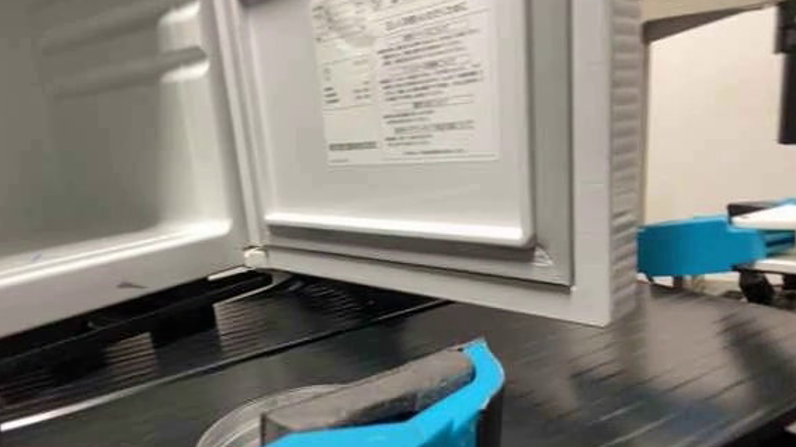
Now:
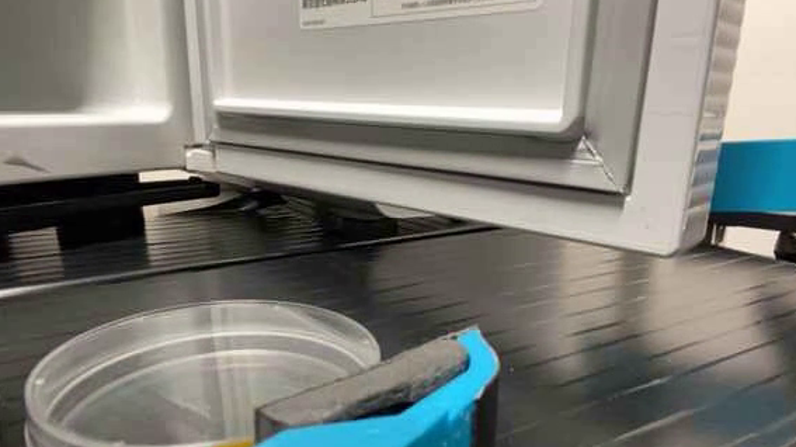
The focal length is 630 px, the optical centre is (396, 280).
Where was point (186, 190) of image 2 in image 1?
[246, 284]
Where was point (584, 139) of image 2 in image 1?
[538, 249]
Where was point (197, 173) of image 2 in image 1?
[254, 268]
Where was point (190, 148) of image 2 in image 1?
[247, 249]
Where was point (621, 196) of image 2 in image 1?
[568, 287]
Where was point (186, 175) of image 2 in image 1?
[245, 269]
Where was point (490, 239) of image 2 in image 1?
hidden
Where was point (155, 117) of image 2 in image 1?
[218, 230]
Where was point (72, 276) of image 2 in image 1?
[176, 370]
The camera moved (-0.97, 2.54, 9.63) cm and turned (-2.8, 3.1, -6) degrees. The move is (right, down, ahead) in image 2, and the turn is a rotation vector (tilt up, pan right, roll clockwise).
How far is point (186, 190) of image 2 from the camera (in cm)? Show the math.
In image 1: (246, 284)
Lens distortion: small
Corrected for the turn = (246, 284) rotated by (2.8, -3.1, 6) degrees = (211, 235)
Parallax in y = 235 - 190 = 45 px
Pixels from centre = 235 - 280 = -45 px
Depth = (focal length × move down - pixels from centre × move ahead) / parallax = (630 × 2.54 - (-45) × 9.63) / 45 = (1600.2 - (-433.35)) / 45 = 2033.55 / 45 = 45.2 cm
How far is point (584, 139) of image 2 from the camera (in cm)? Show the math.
In image 1: (538, 249)
Lens distortion: small
Corrected for the turn = (538, 249) rotated by (2.8, -3.1, 6) degrees = (507, 232)
Parallax in y = 232 - 139 = 93 px
Pixels from centre = 232 - 280 = -48 px
Depth = (focal length × move down - pixels from centre × move ahead) / parallax = (630 × 2.54 - (-48) × 9.63) / 93 = (1600.2 - (-462.24)) / 93 = 2062.44 / 93 = 22.2 cm
